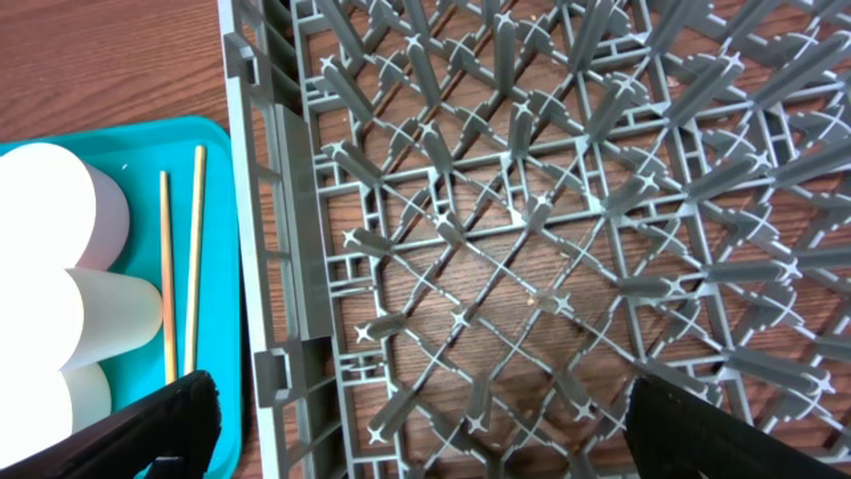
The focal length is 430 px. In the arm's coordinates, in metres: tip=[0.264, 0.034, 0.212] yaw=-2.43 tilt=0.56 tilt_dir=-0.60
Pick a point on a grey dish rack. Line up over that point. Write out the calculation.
Grey dish rack: at (609, 67)
Where the gripper would land: (470, 320)
Error right in the image ~ 0.097 m
Error up in the image ~ 0.177 m
Image right, in the arm's axes = (cos(yaw), sin(yaw)) = (cos(-2.43), sin(-2.43)) = (-0.757, -0.653)
Image up, in the arm's axes = (-sin(yaw), cos(yaw)) = (0.653, -0.757)
Move = error right * image right + error up * image up = 0.097 * (-0.757, -0.653) + 0.177 * (0.653, -0.757) = (0.042, -0.197) m
Goal = tip + move = (0.264, 0.034) + (0.042, -0.197) = (0.306, -0.163) m
Length of the move = sqrt(0.042**2 + (-0.197)**2) = 0.201 m
Lined up before the move (within 0.02 m)? 0.201 >= 0.02, so no
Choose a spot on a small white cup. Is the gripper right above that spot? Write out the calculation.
Small white cup: at (81, 314)
Where the gripper would land: (470, 320)
Error right in the image ~ -0.241 m
Error up in the image ~ 0.002 m
Image right, in the arm's axes = (cos(yaw), sin(yaw)) = (cos(-2.43), sin(-2.43)) = (-0.757, -0.653)
Image up, in the arm's axes = (-sin(yaw), cos(yaw)) = (0.653, -0.757)
Move = error right * image right + error up * image up = -0.241 * (-0.757, -0.653) + 0.002 * (0.653, -0.757) = (0.184, 0.156) m
Goal = tip + move = (0.264, 0.034) + (0.184, 0.156) = (0.448, 0.190) m
Length of the move = sqrt(0.184**2 + 0.156**2) = 0.241 m
Lined up (within 0.02 m)? 0.241 >= 0.02, so no
